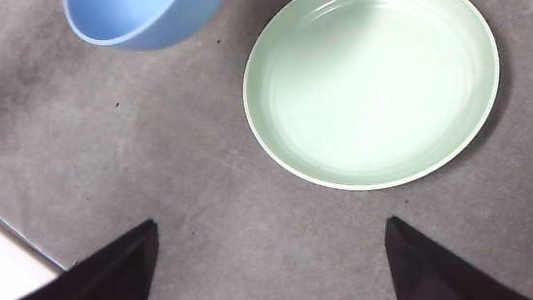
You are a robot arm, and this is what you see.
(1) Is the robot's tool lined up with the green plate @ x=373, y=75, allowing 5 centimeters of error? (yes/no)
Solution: No
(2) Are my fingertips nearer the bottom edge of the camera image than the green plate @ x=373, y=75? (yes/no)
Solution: Yes
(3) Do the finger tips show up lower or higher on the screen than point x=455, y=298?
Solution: Higher
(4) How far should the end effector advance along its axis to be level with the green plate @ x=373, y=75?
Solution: ~10.2 inches
